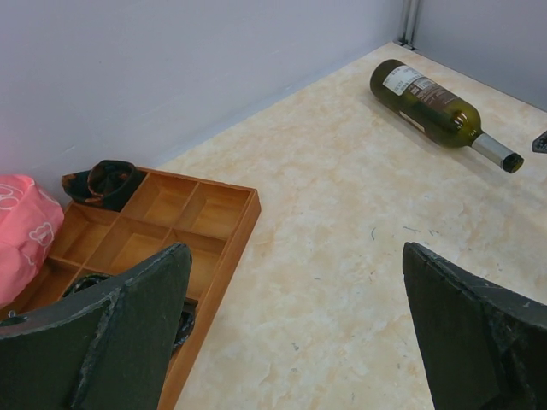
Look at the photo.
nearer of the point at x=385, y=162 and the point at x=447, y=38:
point at x=385, y=162
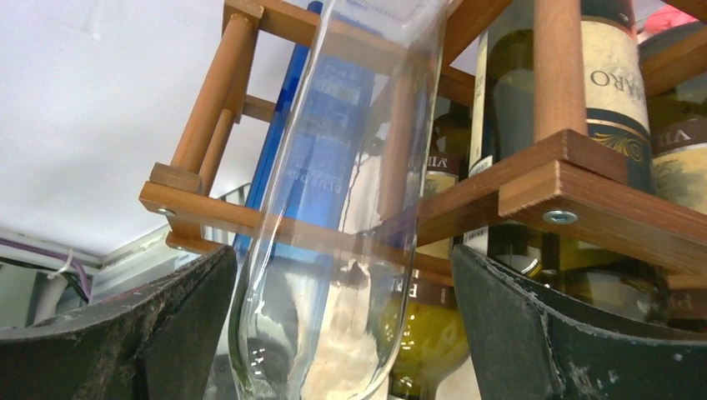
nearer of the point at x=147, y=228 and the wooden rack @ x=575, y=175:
wooden rack @ x=575, y=175
